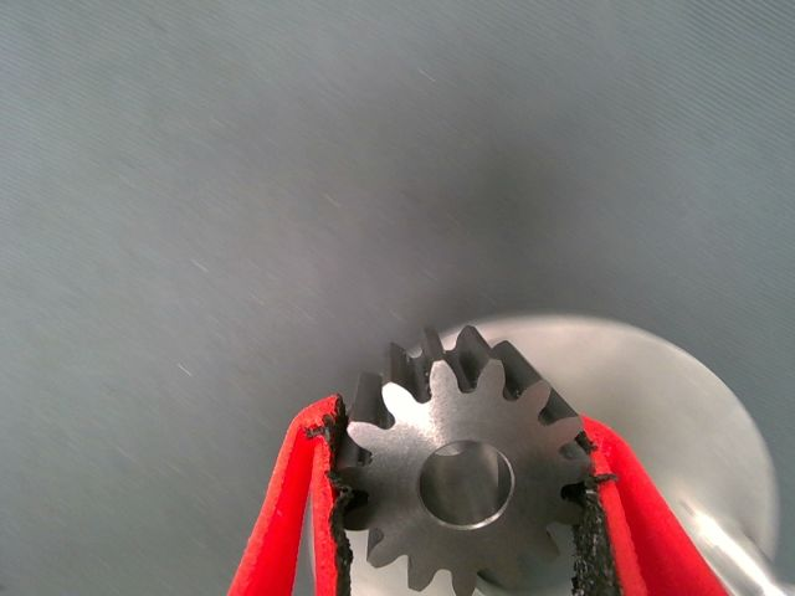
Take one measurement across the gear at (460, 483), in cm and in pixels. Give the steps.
Real span ≈ 3.7 cm
Endpoints: (441, 567), (492, 348)
Span in the image = √((492 - 441)² + (567 - 348)²) = 225 px
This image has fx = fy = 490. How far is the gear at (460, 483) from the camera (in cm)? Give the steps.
Distance from the camera = focal length × real span / span in the image = 490 × 3.7 / 225 = 8.1 cm
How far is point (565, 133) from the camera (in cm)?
12.2
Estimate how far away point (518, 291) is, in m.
0.13
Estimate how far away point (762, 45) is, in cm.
11.9
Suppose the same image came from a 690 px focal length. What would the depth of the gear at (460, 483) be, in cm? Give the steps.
Distance from the camera = focal length × real span / span in the image = 690 × 3.7 / 225 = 11.3 cm
